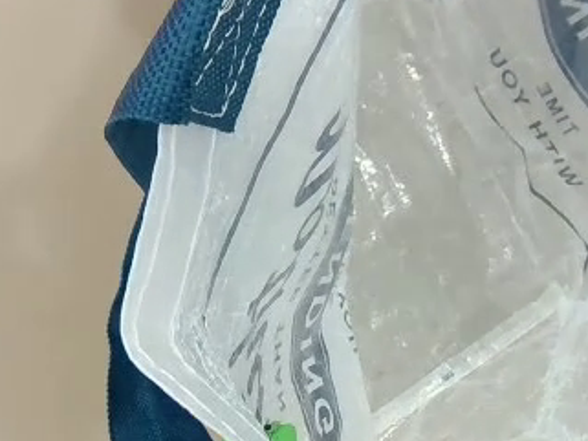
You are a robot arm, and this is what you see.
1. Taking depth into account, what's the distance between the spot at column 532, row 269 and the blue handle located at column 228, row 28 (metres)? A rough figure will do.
Roughly 0.34 m in a straight line.
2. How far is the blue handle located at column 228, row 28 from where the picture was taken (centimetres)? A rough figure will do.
Close to 11 cm.
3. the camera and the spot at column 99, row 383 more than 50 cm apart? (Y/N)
N
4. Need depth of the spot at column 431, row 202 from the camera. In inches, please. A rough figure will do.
Close to 15 in.
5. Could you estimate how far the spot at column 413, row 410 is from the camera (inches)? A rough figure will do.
I'd estimate 15 in.
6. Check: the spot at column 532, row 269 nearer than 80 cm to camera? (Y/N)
Y
